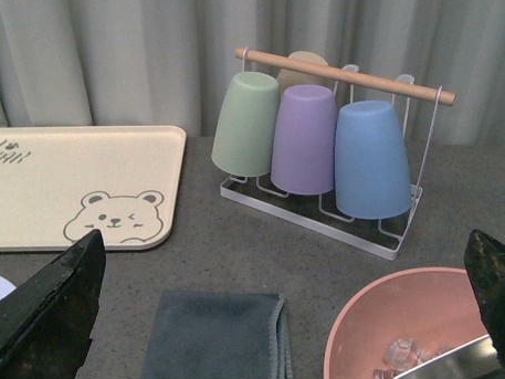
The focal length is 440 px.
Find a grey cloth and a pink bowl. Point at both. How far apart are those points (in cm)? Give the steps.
Grey cloth: at (216, 348), depth ≈ 37.2 cm
Pink bowl: at (406, 337), depth ≈ 34.5 cm
Gap across the image ≈ 15.3 cm
Depth gap = 37.2 - 34.5 = 2.7 cm
Total distance = √(gap across the image² + depth gap²) = √(15.3² + 2.7²) = 15.5 cm
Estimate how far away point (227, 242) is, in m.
0.498
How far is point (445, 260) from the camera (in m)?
0.477
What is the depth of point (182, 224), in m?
0.525
